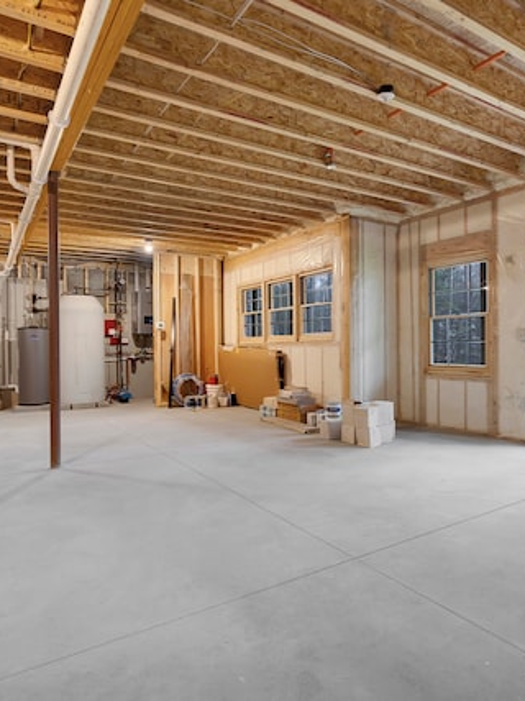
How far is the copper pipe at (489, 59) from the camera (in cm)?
322.5
